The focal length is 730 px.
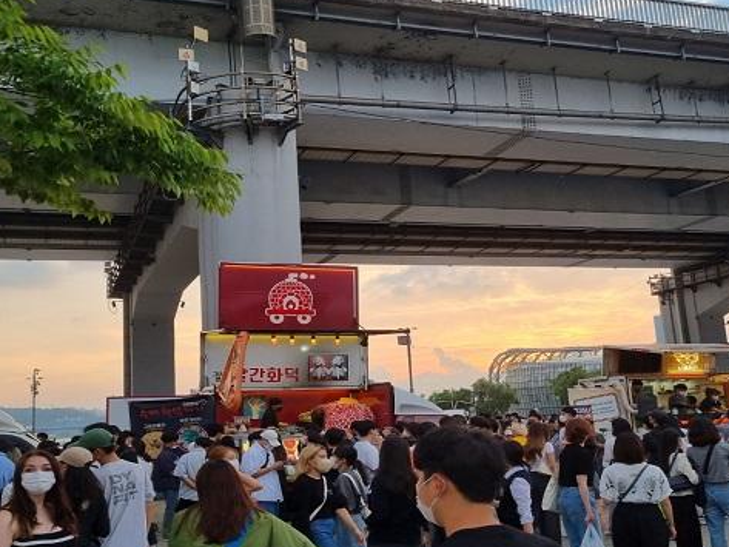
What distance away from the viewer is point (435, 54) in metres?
19.8

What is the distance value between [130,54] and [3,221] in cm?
1082

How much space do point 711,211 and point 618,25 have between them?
11662mm

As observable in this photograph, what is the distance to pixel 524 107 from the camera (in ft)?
67.7

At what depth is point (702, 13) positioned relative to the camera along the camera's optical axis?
2204 centimetres

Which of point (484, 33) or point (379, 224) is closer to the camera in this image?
point (484, 33)

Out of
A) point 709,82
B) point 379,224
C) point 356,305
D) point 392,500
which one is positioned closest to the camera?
point 392,500

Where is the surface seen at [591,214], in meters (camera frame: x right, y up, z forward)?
(8.41, 2.16, 27.38)

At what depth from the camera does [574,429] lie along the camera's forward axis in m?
8.09

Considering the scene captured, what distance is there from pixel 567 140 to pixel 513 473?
52.8 ft

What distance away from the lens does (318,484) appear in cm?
696

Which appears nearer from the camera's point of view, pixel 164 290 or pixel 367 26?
pixel 367 26

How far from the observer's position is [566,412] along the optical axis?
54.5ft

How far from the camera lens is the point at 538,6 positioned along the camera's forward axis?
2006cm

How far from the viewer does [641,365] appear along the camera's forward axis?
22631 mm

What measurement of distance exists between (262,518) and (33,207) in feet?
75.2

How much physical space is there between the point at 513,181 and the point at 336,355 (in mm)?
12369

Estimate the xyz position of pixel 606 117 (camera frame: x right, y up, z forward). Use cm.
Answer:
(687, 442, 2104)

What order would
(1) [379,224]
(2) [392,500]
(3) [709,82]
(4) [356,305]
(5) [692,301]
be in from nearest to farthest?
1. (2) [392,500]
2. (4) [356,305]
3. (3) [709,82]
4. (1) [379,224]
5. (5) [692,301]

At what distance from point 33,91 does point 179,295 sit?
27256mm

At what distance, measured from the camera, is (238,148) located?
59.1 feet

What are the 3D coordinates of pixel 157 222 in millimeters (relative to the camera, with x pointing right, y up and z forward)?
(-7079, 1733, 24938)

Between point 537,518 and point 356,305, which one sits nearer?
point 537,518
